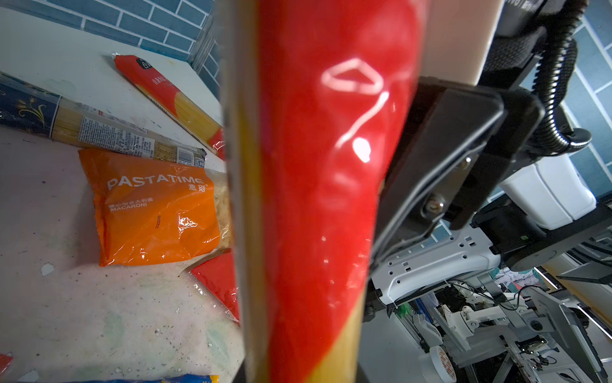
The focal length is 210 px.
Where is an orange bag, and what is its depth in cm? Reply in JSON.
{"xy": [149, 205], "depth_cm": 28.5}
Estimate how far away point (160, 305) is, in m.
0.28
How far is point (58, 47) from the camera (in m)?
0.38
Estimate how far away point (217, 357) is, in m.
0.29
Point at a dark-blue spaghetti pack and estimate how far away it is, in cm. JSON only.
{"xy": [99, 129], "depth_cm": 31.2}
